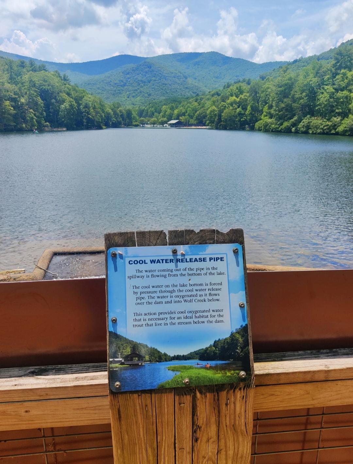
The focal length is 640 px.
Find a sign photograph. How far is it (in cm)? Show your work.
Position in the image: (176, 316)
Edge pixels: (151, 388), (202, 245)
Size in the image = √((202 - 151)² + (388 - 245)²) = 152 px
True size ≈ 30.0 cm
Depth = focal length · true size / size in the image = 640 · 30.0 / 152 = 126.3 cm
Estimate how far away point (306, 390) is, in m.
1.413
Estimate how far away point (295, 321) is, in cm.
147.7
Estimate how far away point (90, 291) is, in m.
1.388
